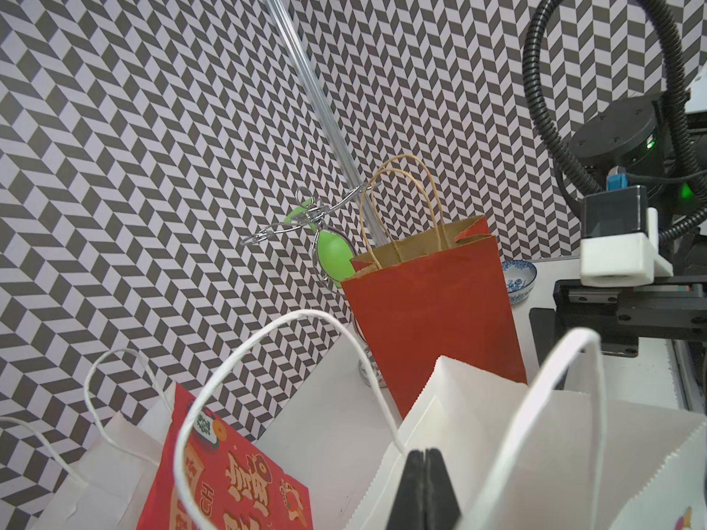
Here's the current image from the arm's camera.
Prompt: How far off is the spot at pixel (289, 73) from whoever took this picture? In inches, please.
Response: Its depth is about 31 in.

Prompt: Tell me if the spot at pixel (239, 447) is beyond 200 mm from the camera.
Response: Yes

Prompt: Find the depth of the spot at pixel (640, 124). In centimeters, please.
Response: It's roughly 19 cm from the lens.

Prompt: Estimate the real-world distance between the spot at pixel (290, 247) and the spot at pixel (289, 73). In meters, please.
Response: My estimate is 0.39 m.

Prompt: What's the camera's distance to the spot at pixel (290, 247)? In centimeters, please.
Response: 76 cm or so.

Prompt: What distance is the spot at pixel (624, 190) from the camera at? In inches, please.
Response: The spot at pixel (624, 190) sits about 6 in away.

